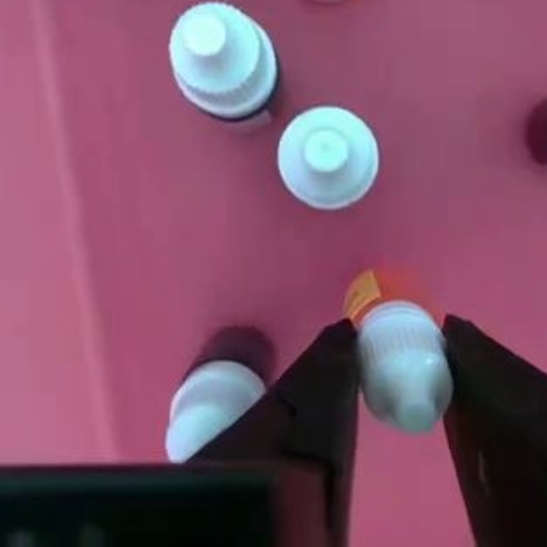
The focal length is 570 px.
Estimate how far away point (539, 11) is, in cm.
13.3
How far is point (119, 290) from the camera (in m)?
0.134
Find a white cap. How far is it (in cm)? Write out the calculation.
Pixel: (329, 147)
Endpoints: (328, 107), (328, 208)
Apparent span = 208 - 107 = 101 px
Physical span ≈ 1.6 cm
Depth = focal length × physical span / apparent span = 570 × 1.6 / 101 = 9.0 cm
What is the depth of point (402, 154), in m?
0.135
